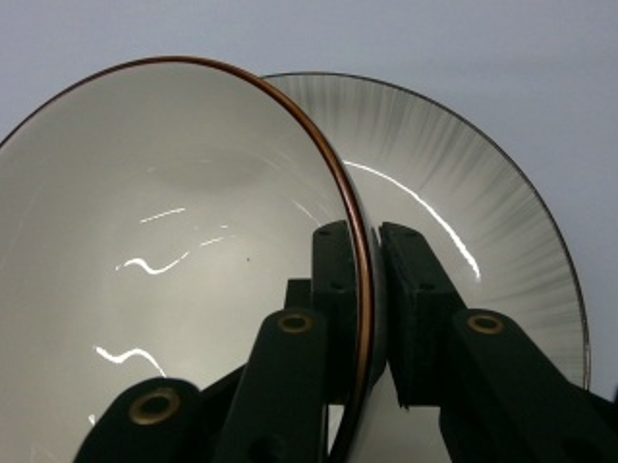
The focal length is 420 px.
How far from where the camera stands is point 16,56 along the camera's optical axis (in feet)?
0.82

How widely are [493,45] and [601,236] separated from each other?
0.10 m

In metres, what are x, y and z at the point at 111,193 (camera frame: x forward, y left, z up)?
(0.120, 0.055, 0.011)

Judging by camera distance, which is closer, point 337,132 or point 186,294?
point 186,294

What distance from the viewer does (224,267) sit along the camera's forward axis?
5.23 inches

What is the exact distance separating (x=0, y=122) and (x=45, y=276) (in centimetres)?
16.1

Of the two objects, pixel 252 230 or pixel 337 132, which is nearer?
pixel 252 230

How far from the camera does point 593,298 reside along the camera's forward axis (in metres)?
0.13

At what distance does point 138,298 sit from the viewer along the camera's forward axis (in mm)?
132

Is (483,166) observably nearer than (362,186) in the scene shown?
Yes

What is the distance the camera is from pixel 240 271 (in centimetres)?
13.2

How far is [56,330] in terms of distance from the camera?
0.12 metres

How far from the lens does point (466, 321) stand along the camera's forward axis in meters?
0.07

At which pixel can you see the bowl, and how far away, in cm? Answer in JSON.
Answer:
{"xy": [140, 259], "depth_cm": 13.3}

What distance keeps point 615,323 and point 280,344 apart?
12.3cm

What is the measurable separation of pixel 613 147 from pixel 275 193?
13.0 centimetres

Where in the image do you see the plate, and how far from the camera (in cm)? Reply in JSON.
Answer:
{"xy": [489, 242], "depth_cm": 13.5}

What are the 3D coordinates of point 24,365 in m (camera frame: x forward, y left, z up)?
(0.113, 0.075, -0.035)

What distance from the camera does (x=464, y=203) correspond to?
141 mm
